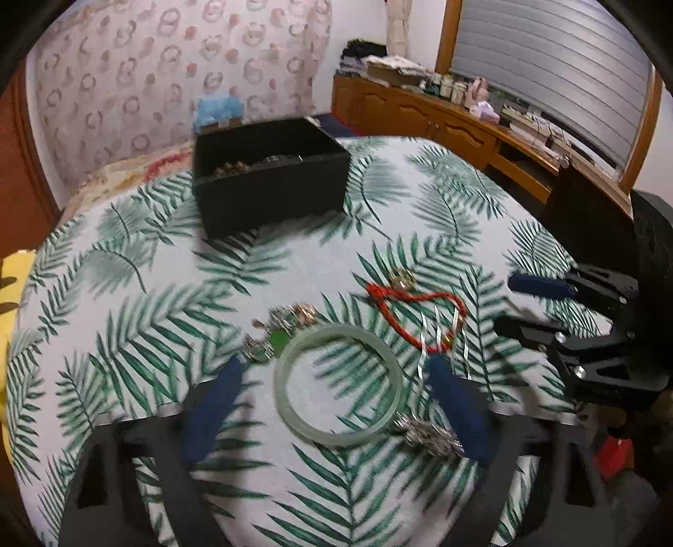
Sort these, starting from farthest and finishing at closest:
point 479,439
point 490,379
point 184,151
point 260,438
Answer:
1. point 184,151
2. point 490,379
3. point 260,438
4. point 479,439

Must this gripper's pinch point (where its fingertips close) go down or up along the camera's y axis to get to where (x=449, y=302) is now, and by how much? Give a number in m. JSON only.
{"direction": "up", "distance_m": 0.022}

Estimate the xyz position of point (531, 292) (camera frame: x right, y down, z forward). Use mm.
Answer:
(158, 5, 166)

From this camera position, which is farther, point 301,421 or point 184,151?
point 184,151

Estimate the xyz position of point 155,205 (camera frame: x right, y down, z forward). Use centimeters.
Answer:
(-19.7, -8.8, 22.3)

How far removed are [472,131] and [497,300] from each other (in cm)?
128.1

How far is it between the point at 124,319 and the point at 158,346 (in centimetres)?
4.4

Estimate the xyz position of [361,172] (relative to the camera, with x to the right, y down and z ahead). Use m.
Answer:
(0.030, -0.135, 0.286)

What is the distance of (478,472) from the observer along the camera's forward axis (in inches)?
4.13

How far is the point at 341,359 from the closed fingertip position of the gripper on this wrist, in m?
0.019

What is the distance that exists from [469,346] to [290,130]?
0.283 meters

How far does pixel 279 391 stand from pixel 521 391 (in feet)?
0.536

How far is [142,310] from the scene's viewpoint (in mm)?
150

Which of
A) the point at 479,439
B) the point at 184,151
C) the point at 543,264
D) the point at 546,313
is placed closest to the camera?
the point at 479,439

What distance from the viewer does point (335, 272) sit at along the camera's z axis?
187 mm

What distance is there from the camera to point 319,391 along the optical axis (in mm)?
134

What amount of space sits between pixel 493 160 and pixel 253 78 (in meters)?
1.733

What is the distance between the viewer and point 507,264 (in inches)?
8.53

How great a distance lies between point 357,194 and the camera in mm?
255

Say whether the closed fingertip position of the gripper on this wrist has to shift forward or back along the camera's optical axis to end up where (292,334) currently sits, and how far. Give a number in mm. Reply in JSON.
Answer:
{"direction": "forward", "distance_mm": 23}

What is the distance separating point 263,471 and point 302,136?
310 mm

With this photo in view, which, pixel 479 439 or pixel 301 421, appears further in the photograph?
pixel 301 421

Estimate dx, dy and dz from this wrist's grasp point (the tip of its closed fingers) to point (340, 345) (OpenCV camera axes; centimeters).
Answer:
(0.3, 0.1, 2.2)

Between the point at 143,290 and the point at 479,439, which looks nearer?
the point at 479,439

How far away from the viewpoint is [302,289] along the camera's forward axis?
0.176m

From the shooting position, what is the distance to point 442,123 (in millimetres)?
1141

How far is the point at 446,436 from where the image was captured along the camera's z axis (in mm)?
116
